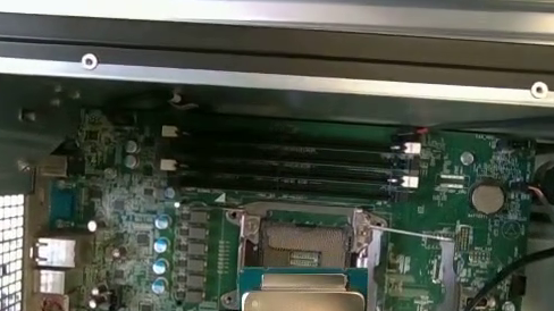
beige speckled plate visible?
no
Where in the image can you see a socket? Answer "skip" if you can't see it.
(x=301, y=244)
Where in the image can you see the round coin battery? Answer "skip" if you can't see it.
(x=488, y=198)
